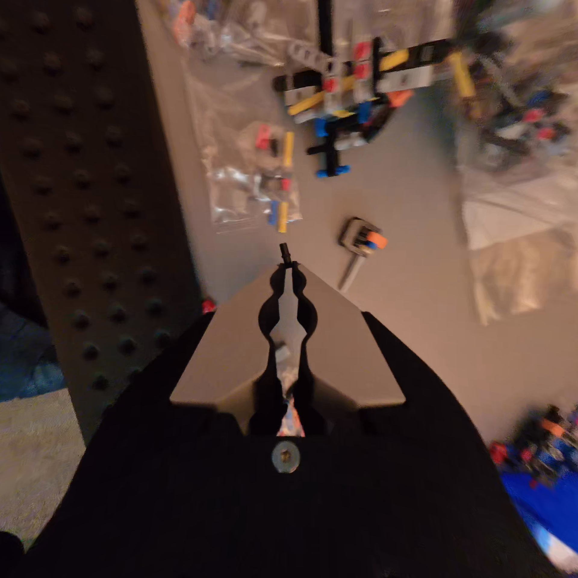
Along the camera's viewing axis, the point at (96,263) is 6in out.
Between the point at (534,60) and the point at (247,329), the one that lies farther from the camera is the point at (534,60).
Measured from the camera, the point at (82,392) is 7in away.
